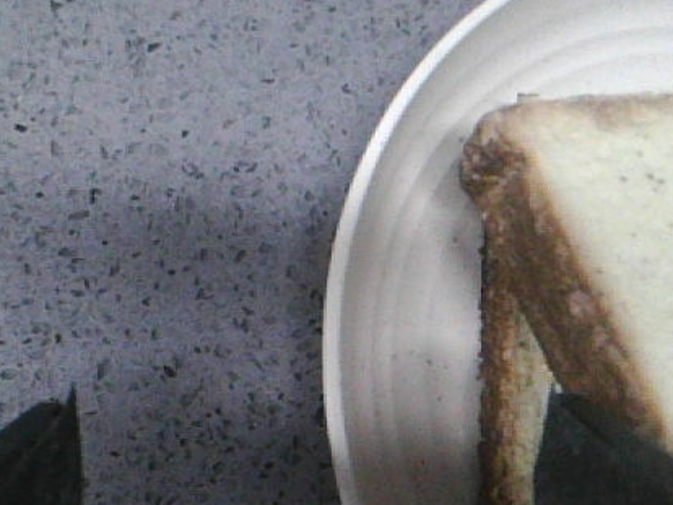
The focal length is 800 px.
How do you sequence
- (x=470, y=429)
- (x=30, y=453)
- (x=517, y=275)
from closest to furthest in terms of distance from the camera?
(x=30, y=453) < (x=517, y=275) < (x=470, y=429)

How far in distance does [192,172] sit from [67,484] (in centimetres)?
8.8

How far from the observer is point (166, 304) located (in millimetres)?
165

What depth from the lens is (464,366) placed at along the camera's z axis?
17.2 cm

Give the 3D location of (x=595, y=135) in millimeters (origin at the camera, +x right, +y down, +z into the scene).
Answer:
(47, -21, 147)

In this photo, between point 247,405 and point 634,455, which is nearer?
point 634,455

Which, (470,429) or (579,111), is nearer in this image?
(579,111)

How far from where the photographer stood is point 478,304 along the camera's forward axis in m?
0.176

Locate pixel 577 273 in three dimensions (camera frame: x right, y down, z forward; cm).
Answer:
(4.0, 0.4, 13.5)

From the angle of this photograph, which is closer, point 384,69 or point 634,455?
point 634,455

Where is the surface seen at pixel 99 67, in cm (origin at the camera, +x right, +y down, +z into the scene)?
(-5.2, -4.1, 17.4)

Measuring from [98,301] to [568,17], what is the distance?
0.391ft

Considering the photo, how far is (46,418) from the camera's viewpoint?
0.313 feet

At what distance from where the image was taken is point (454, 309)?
0.573ft

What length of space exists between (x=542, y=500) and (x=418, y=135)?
0.083m

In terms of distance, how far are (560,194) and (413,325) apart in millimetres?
45

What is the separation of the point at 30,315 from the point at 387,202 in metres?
0.076

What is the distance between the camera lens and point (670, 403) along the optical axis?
126mm

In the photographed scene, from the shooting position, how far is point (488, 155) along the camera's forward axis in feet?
0.479

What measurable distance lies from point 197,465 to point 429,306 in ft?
0.194

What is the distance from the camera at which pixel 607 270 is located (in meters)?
0.134

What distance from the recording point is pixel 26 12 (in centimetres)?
17.3

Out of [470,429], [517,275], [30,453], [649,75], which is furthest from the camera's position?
[649,75]
